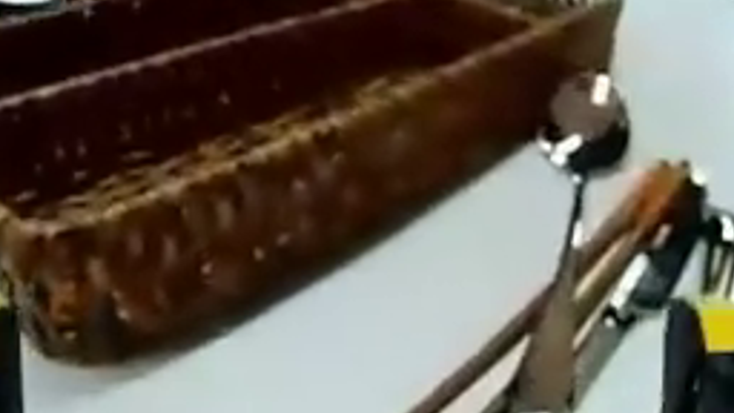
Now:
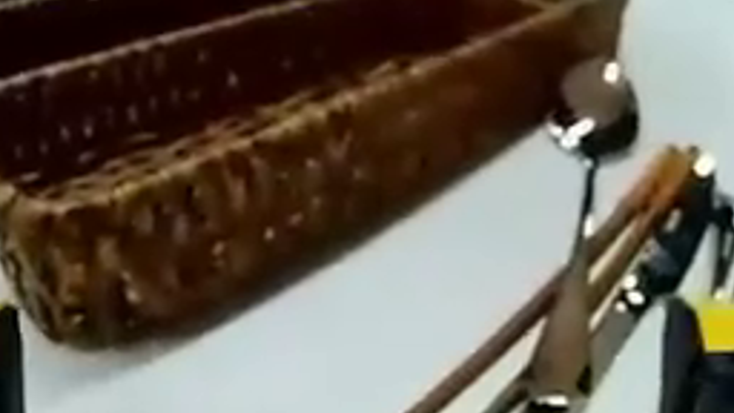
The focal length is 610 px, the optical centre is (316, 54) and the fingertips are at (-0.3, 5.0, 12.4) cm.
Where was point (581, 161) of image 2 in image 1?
[570, 177]
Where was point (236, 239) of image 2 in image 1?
[225, 258]
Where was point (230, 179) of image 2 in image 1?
[218, 200]
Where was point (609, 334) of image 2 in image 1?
[594, 349]
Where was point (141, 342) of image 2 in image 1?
[133, 358]
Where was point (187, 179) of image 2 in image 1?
[175, 201]
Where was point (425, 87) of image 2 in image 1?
[413, 107]
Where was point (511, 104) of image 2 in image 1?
[500, 122]
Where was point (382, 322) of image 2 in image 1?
[369, 339]
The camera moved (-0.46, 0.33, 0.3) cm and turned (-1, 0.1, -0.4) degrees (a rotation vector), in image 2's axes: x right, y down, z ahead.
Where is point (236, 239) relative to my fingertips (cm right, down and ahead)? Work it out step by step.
Same point in image 1: (225, 258)
Lens distortion: too large to triangulate
Depth by eye ≈ 16.6 cm
Right of the camera ≈ -2.3 cm
Down from the camera ≈ 5.2 cm
Offset = (right, down, depth) - fingertips = (-2.3, 5.2, 16.6) - (-0.3, 5.0, 12.4) = (-2.0, 0.2, 4.2) cm
Would closing now pinch that exact spot? no
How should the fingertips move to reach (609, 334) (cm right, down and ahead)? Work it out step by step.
Same point in image 1: (594, 349)
Lens distortion: too large to triangulate
Depth by eye ≈ 15.3 cm
Right of the camera ≈ 8.8 cm
Down from the camera ≈ 8.4 cm
Offset = (right, down, depth) - fingertips = (8.8, 8.4, 15.3) - (-0.3, 5.0, 12.4) = (9.1, 3.4, 2.9) cm
Would closing now pinch that exact spot? no
